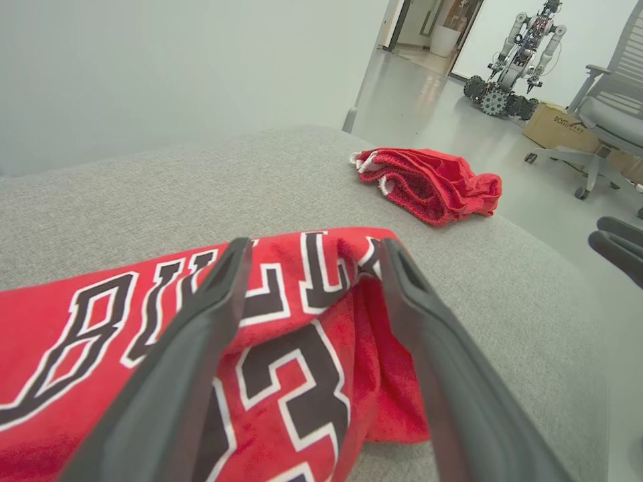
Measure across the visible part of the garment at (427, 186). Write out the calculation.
Actual size ≈ 18.3 cm
Endpoints: (356, 168), (497, 204)
Size in pixels = √((497 - 356)² + (204 - 168)²) = 146 px
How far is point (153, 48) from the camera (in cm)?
55.2
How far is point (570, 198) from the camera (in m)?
2.249
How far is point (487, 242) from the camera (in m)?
0.403
